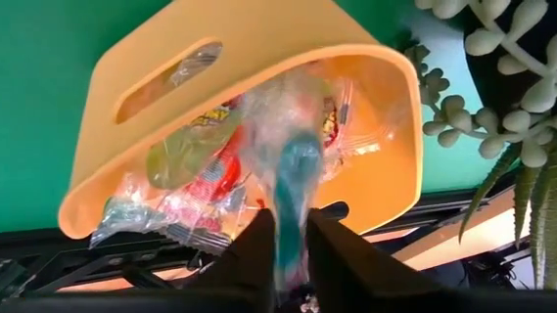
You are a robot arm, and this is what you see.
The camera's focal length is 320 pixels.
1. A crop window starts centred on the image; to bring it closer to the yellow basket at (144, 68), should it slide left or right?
left
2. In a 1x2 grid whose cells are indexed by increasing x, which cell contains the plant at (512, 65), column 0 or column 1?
column 1
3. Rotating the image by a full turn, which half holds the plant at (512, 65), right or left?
right
